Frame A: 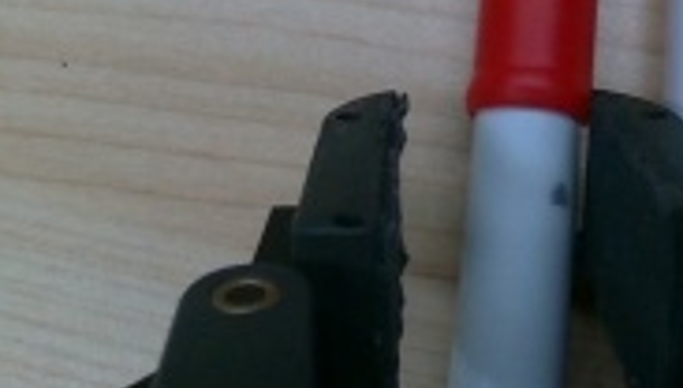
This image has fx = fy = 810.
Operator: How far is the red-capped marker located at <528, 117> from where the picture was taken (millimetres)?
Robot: Close to 87 mm.
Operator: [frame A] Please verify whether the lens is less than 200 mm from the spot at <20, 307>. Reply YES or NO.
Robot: YES
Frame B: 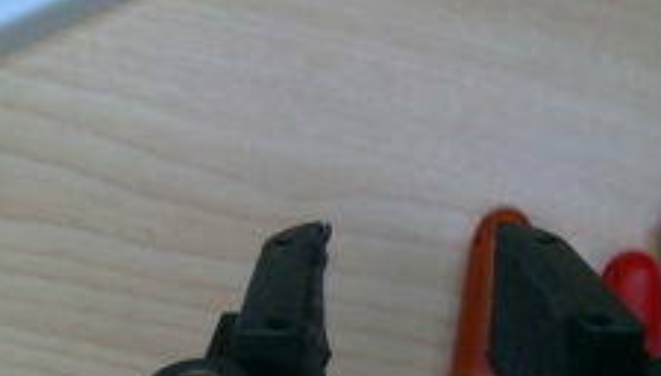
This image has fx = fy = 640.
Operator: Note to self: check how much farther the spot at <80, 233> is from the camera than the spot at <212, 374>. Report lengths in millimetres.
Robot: The spot at <80, 233> sits 108 mm further back.
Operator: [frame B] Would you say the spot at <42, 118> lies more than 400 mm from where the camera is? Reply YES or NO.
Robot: NO
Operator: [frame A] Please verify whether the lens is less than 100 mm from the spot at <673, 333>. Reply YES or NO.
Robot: YES
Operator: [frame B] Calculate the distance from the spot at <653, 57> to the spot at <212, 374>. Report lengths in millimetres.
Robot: My estimate is 166 mm.
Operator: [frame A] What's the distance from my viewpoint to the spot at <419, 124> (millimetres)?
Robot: Estimated at 119 mm.
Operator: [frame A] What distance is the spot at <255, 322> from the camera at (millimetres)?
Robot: Somewhere near 67 mm.
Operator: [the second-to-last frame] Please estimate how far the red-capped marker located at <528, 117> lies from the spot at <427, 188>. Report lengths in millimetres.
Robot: Around 33 mm.
